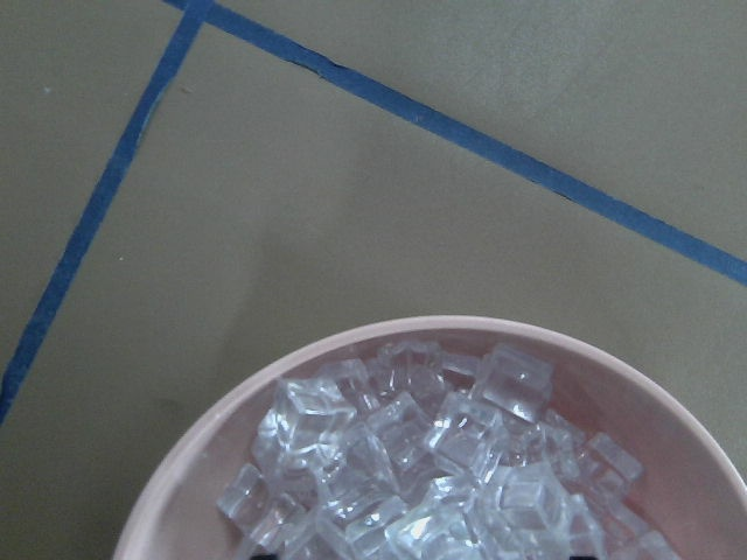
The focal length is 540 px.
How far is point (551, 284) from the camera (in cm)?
25.5
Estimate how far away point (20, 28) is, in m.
0.250
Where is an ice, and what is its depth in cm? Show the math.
Location: (515, 382)
Edges: (503, 408), (526, 354)
Span in the image = sqrt((526 - 503)^2 + (408 - 354)^2) = 59 px
Physical span: about 2.1 cm
Depth = focal length * physical span / span in the image = 540 * 2.1 / 59 = 19.2 cm
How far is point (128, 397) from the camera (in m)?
0.252
